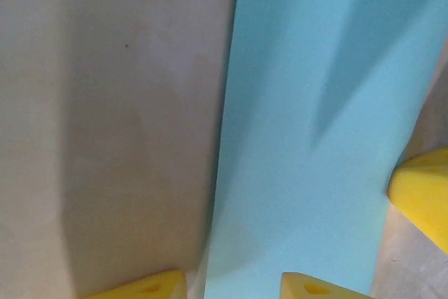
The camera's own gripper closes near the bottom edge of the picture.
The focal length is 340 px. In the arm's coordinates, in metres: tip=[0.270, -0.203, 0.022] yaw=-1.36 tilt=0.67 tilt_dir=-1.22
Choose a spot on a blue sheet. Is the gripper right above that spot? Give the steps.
Blue sheet: at (323, 126)
Going straight down, the gripper lands at: (215, 272)
Gap right in the picture: about 0.042 m
Gap up in the picture: about 0.037 m
Picture right, in the arm's axes = (cos(yaw), sin(yaw)) = (cos(-1.36), sin(-1.36)) = (0.209, -0.978)
Picture up, in the arm's axes = (-sin(yaw), cos(yaw)) = (0.978, 0.209)
Move = gap right * picture right + gap up * picture up = 0.042 * (0.209, -0.978) + 0.037 * (0.978, 0.209) = (0.045, -0.033) m
Target = tip + move = (0.270, -0.203) + (0.045, -0.033) = (0.315, -0.236) m
Distance to move = sqrt(0.045^2 + (-0.033)^2) = 0.056 m
Lined up (within 0.02 m)? 0.056 >= 0.02, so no
